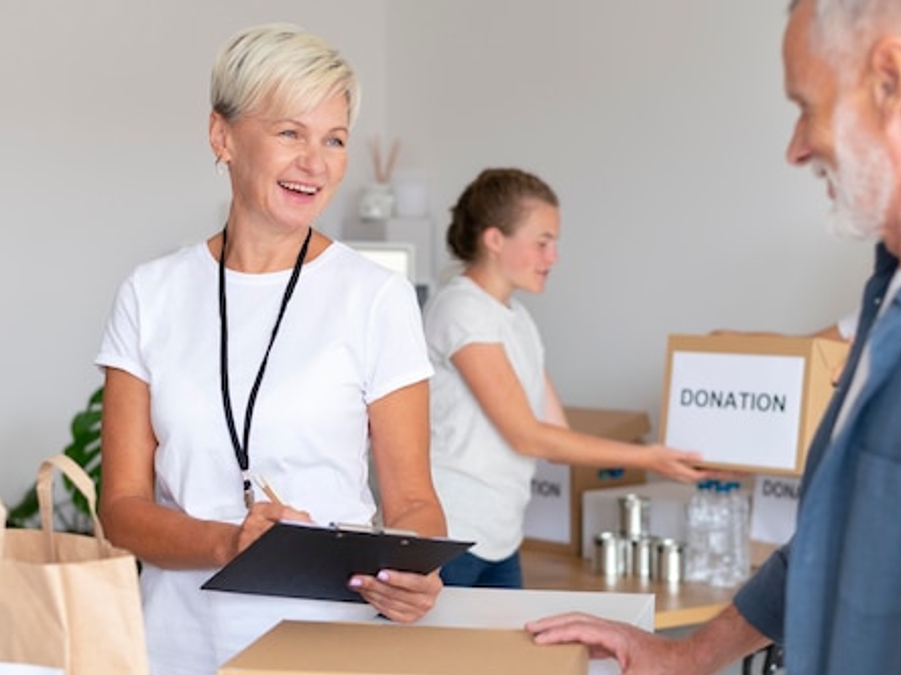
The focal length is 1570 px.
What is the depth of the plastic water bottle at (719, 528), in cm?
376.8
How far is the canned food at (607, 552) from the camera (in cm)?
385.0
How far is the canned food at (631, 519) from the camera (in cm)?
390.4
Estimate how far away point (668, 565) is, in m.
3.75
